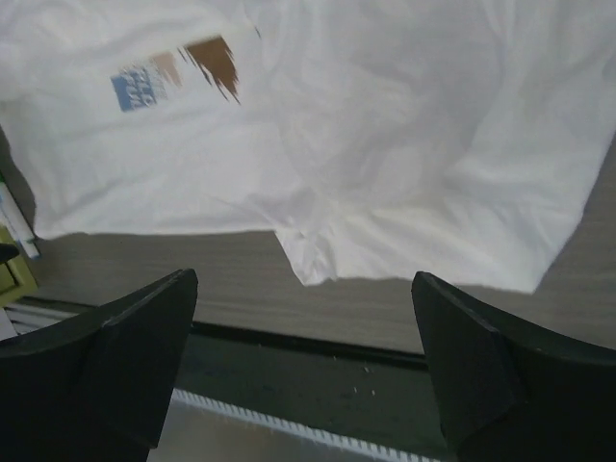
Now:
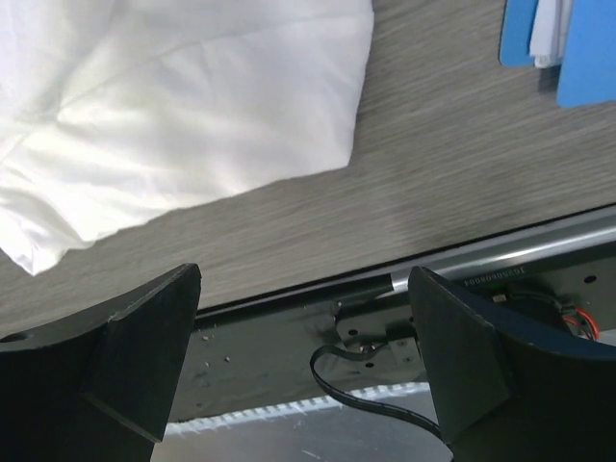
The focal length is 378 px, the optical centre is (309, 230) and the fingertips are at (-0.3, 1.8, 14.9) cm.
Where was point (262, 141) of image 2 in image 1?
[482, 262]
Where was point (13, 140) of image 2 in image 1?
[341, 215]
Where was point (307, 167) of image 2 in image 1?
[503, 284]
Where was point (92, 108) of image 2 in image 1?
[394, 213]
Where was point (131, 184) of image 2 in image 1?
[389, 256]
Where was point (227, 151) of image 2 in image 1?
[458, 260]
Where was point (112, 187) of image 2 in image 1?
[377, 254]
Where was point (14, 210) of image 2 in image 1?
[318, 247]
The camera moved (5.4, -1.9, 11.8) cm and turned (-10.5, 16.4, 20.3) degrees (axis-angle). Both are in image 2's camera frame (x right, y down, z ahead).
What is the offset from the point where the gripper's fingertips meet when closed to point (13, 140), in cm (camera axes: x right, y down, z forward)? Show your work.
In image 1: (341, 215)
Lens distortion: small
Without the rotation = (341, 215) rotated by (10.5, -16.4, -20.3) degrees = (213, 153)
Shift in x = 213 - 13 = 200 px
Pixels from centre = 213 - 309 = -96 px
Depth = (focal length · move right - pixels from centre · move ahead) / shift = (378 · 5.4 - (-96) · 11.8) / 200 = (2041.2 - (-1132.8)) / 200 = 3174 / 200 = 15.9 cm
Right of the camera = (x - centre x) · depth / focal length = (13 - 309) · 15.9 / 378 = -12.5 cm
Down from the camera = (y - centre y) · depth / focal length = (140 - 230) · 15.9 / 378 = -3.8 cm
From the fingertips = (right, down, depth) - fingertips = (-12.5, -3.8, 15.9) - (-0.3, 1.8, 14.9) = (-12.2, -5.6, 1.0) cm
If I closed now, would that point be between the fingertips? no
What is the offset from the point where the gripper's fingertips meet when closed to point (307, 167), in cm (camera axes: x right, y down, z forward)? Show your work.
In image 1: (503, 284)
Lens distortion: small
Without the rotation = (503, 284) rotated by (10.5, -16.4, -20.3) degrees = (377, 167)
Shift in x = 377 - 307 = 70 px
Pixels from centre = 377 - 309 = 68 px
Depth = (focal length · move right - pixels from centre · move ahead) / shift = (378 · 5.4 - 68 · 11.8) / 70 = (2041.2 - 802.4) / 70 = 1238.8 / 70 = 17.7 cm
Right of the camera = (x - centre x) · depth / focal length = (307 - 309) · 17.7 / 378 = -0.1 cm
Down from the camera = (y - centre y) · depth / focal length = (167 - 230) · 17.7 / 378 = -2.9 cm
From the fingertips = (right, down, depth) - fingertips = (-0.1, -2.9, 17.7) - (-0.3, 1.8, 14.9) = (0.2, -4.7, 2.8) cm
If I closed now, would that point be between the fingertips? no
